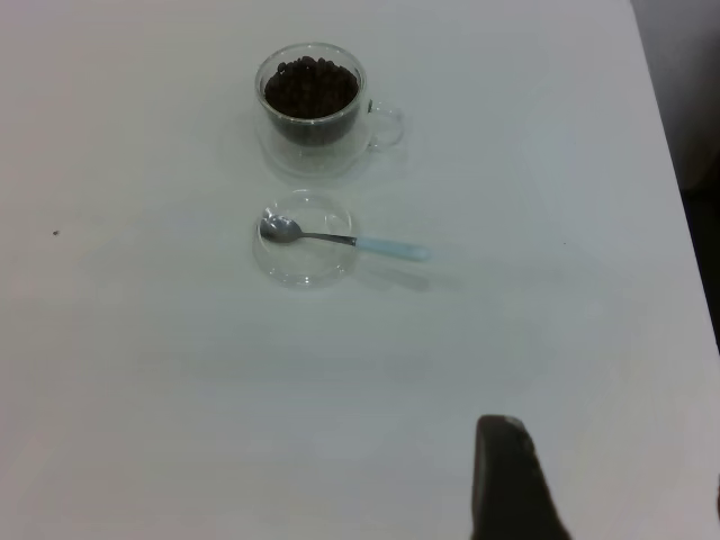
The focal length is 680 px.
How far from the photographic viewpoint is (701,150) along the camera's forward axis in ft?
3.436

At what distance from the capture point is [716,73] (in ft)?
3.032

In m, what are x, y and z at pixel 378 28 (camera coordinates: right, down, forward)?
(0.024, -0.242, 0.670)

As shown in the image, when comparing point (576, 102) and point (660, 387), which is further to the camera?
point (576, 102)

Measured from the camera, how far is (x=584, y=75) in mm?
639

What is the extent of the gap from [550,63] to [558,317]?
0.876 ft

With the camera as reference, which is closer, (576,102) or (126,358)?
(126,358)

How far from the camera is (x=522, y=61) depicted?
2.127 ft

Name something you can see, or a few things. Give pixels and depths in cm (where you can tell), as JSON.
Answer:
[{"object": "clear coffee cup", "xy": [314, 106]}, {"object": "blue spoon", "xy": [338, 237], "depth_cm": 54.9}, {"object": "cup lid", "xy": [305, 257], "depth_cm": 54.2}]

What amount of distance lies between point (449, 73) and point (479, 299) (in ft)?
0.780

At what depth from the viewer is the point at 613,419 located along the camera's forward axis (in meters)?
0.478

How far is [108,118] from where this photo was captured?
24.06 inches

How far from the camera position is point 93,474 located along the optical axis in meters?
0.458

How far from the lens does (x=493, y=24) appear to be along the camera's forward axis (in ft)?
2.208

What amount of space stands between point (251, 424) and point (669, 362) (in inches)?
11.90

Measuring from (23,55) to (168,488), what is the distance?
0.442m

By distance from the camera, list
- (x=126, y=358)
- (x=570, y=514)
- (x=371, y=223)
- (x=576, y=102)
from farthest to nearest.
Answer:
(x=576, y=102) → (x=371, y=223) → (x=126, y=358) → (x=570, y=514)

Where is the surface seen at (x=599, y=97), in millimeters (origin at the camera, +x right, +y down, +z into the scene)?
(222, -162, 625)
